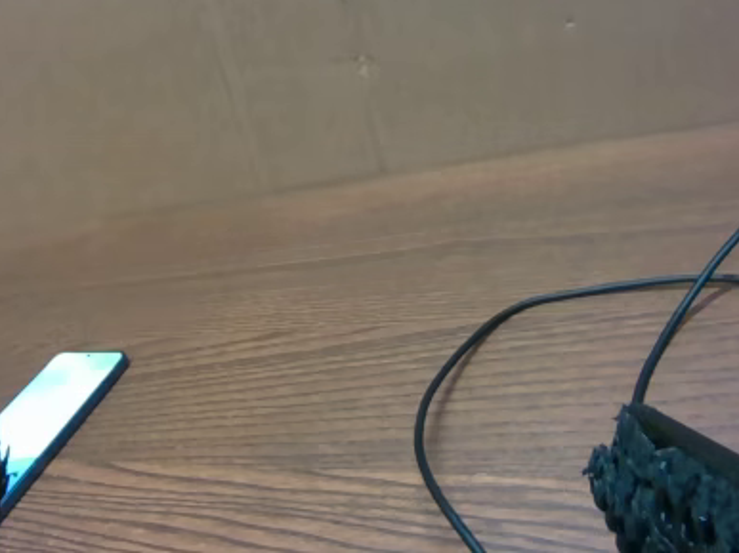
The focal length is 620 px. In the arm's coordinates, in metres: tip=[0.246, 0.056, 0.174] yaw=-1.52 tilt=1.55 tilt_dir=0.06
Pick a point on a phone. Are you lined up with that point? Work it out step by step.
Phone: pixel (41, 420)
Going straight down, the gripper lands: below the image
Offset right in the image ~ -0.252 m
Offset up in the image ~ 0.249 m
Image right, in the arm's axes = (cos(yaw), sin(yaw)) = (cos(-1.52), sin(-1.52)) = (0.051, -0.999)
Image up, in the arm's axes = (-sin(yaw), cos(yaw)) = (0.999, 0.051)
Move = offset right * image right + offset up * image up = -0.252 * (0.051, -0.999) + 0.249 * (0.999, 0.051) = (0.236, 0.264) m
New position = tip + move = (0.246, 0.056) + (0.236, 0.264) = (0.482, 0.320) m
Length of the move = sqrt(0.236**2 + 0.264**2) = 0.354 m
Lined up (within 0.02 m)? 0.354 >= 0.02, so no
